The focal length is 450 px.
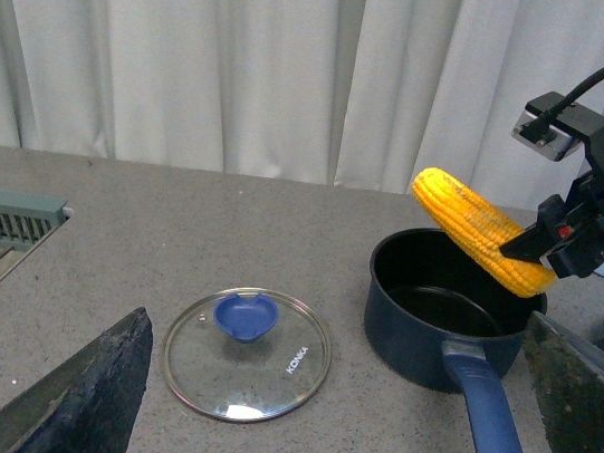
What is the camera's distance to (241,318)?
42.1 centimetres

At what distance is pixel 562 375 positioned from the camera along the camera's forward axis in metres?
0.085

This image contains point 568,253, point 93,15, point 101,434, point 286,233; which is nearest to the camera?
point 101,434

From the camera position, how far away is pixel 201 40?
0.676 metres

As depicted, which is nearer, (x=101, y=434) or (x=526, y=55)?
(x=101, y=434)

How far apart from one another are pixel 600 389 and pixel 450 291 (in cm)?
47.5

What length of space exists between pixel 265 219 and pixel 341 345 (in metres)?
0.260

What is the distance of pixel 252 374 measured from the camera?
16.46 inches

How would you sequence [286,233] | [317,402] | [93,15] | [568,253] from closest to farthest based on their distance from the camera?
[568,253], [317,402], [286,233], [93,15]

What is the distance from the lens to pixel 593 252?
318 mm

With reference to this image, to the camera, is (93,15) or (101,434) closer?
(101,434)

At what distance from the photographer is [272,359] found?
17.12 inches

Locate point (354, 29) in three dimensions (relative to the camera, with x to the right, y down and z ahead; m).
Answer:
(0.075, -0.283, 0.651)

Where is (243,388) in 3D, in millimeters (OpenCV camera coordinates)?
(-53, 150, 403)

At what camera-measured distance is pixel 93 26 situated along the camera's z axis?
2.321ft

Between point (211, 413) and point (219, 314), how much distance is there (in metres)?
0.089

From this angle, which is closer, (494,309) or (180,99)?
(494,309)

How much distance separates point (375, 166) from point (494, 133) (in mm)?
187

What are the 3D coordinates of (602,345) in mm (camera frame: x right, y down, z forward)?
(334, 133, 494)

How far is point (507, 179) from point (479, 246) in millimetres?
404

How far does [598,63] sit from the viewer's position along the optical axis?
24.51 inches

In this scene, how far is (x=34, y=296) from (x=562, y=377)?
54.0cm

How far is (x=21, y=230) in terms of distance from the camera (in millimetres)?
673
